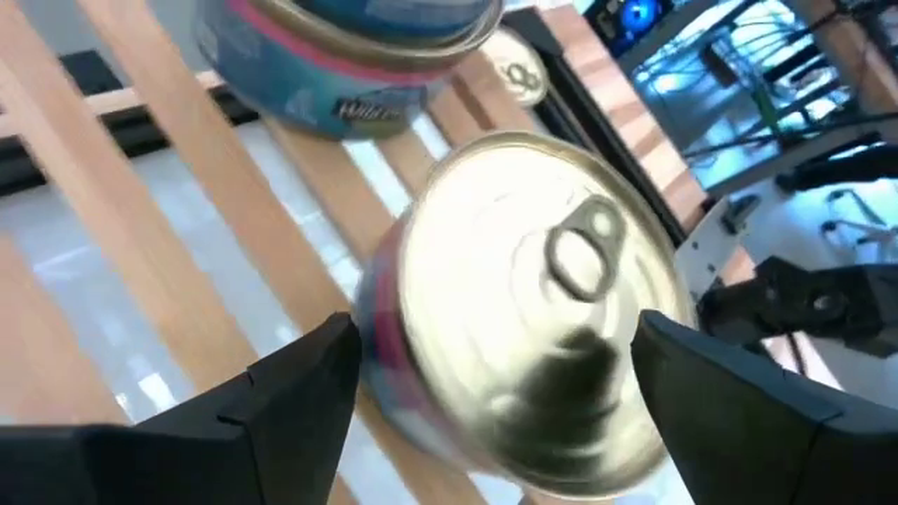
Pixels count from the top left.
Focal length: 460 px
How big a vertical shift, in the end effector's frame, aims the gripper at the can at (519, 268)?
1.8 centimetres up
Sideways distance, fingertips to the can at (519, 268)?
0.5 centimetres to the right
